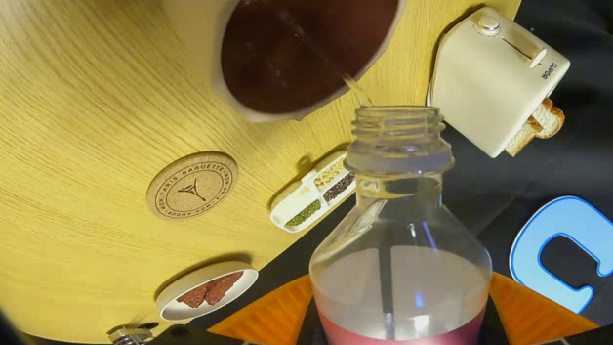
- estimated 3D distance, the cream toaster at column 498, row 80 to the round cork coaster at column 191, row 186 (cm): 37
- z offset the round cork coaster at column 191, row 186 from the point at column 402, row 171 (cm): 20
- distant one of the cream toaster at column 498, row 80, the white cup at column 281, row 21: cream toaster
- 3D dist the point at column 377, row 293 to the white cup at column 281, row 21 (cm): 15
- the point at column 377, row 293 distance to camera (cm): 9
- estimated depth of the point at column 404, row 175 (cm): 9
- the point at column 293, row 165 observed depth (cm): 38
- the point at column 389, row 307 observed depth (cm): 9
